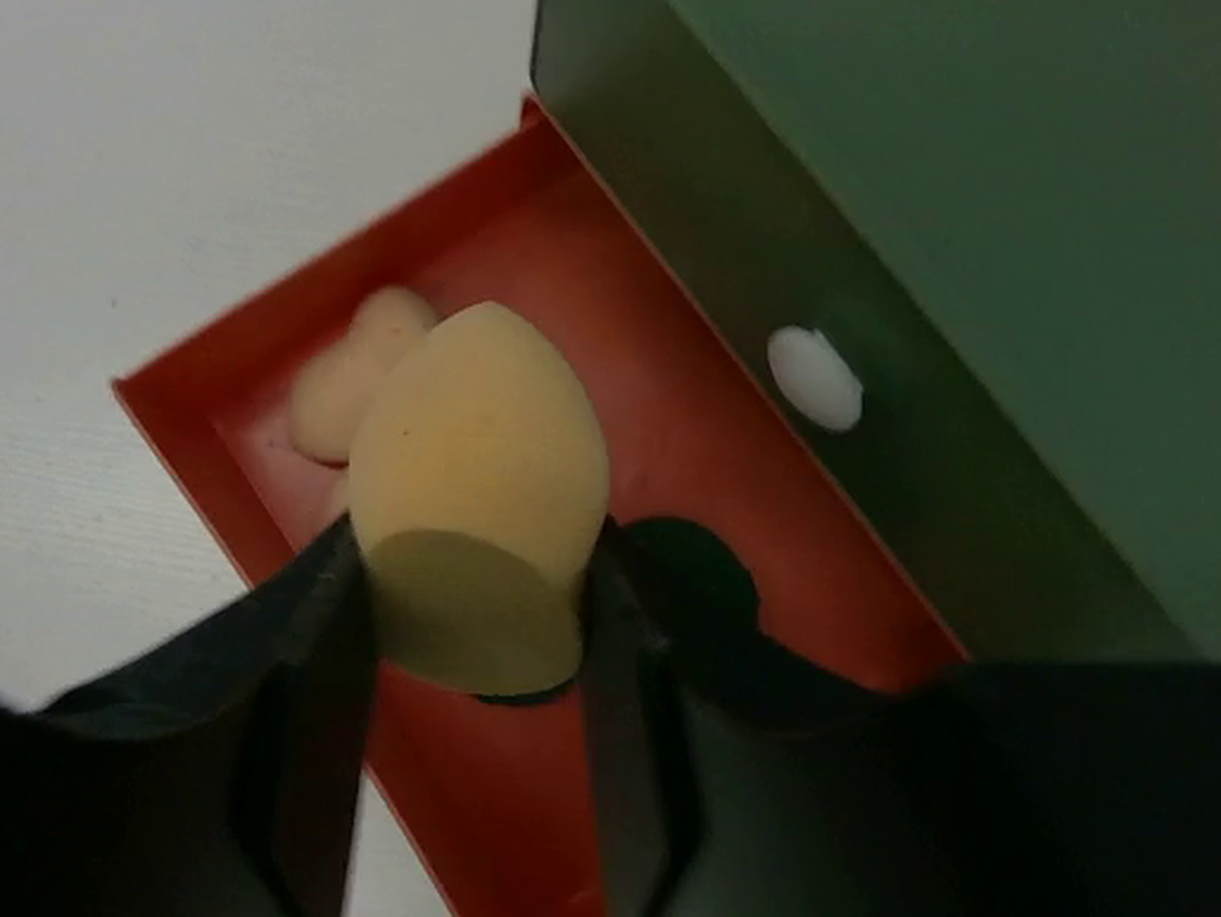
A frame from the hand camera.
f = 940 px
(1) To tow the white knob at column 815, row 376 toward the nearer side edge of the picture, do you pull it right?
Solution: Yes
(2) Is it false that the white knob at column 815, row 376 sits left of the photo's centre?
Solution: Yes
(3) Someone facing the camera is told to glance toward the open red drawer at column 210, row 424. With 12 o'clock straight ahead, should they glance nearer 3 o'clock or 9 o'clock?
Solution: 3 o'clock
